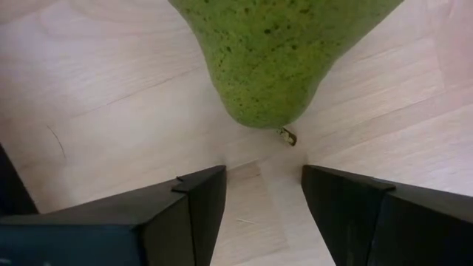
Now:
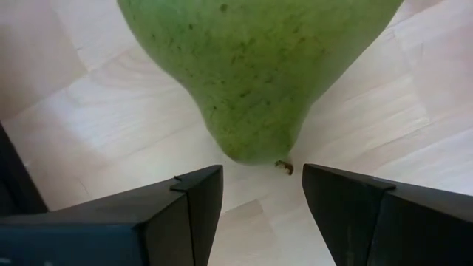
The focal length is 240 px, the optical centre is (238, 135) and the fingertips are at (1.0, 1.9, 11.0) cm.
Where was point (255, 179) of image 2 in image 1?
[257, 141]
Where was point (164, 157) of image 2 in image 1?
[156, 107]
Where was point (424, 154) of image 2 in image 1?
[434, 123]
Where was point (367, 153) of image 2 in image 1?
[376, 118]
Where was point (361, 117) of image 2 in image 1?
[377, 79]
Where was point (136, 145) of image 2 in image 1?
[123, 90]
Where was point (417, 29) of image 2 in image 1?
out of view
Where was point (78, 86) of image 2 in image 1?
[54, 14]
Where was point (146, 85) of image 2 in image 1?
[140, 20]
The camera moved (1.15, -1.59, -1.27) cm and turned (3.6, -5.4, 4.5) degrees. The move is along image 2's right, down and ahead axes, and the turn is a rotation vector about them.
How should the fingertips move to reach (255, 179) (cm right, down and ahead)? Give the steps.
Same point in image 1: (257, 141)
Lens distortion: small
Without the rotation = (257, 141) rotated by (-3.6, 5.4, -4.5) degrees = (281, 154)
Shift in x = 281 - 255 = 26 px
Pixels from centre = 281 - 238 = 43 px
Depth = (focal length * move right - pixels from centre * move ahead) / shift = (240 * 1.15 - 43 * (-1.27)) / 26 = (276 - (-54.61)) / 26 = 330.61 / 26 = 12.7 cm
Right of the camera = (x - centre x) * depth / focal length = (255 - 238) * 12.7 / 240 = 0.9 cm
Down from the camera = (y - centre y) * depth / focal length = (179 - 135) * 12.7 / 240 = 2.3 cm
From the fingertips = (right, down, depth) - fingertips = (0.9, 2.3, 12.7) - (1.0, 1.9, 11.0) = (-0.1, 0.4, 1.7) cm
Between the fingers? maybe
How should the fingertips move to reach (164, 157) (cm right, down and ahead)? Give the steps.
Same point in image 1: (156, 107)
Lens distortion: small
Without the rotation = (156, 107) rotated by (-3.6, 5.4, -4.5) degrees = (180, 128)
Shift in y = 128 - 157 = -29 px
Pixels from centre = 128 - 135 = -7 px
Depth = (focal length * move down - pixels from centre * move ahead) / shift = (240 * (-1.59) - (-7) * (-1.27)) / (-29) = (-381.6 - 8.89) / (-29) = -390.49 / (-29) = 13.5 cm
Right of the camera = (x - centre x) * depth / focal length = (164 - 238) * 13.5 / 240 = -4.2 cm
Down from the camera = (y - centre y) * depth / focal length = (157 - 135) * 13.5 / 240 = 1.2 cm
From the fingertips = (right, down, depth) - fingertips = (-4.2, 1.2, 13.5) - (1.0, 1.9, 11.0) = (-5.2, -0.7, 2.5) cm
Between the fingers? no
